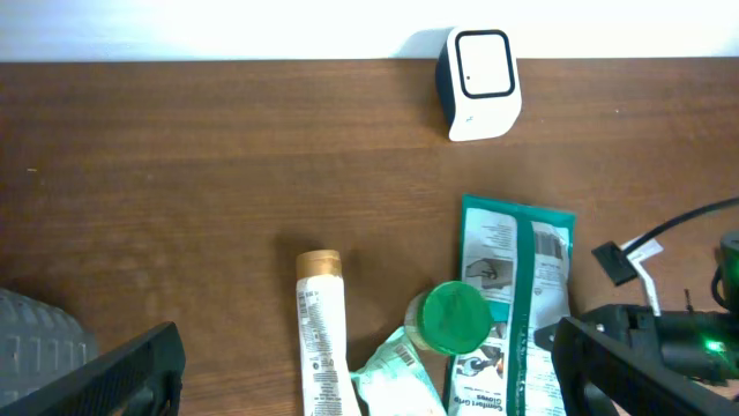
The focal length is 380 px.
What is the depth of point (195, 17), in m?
0.448
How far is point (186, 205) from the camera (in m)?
0.435
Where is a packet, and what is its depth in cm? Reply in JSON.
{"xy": [516, 236], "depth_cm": 47.0}
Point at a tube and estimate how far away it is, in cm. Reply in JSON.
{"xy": [329, 399], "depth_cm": 35.0}
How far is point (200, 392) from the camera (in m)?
0.371
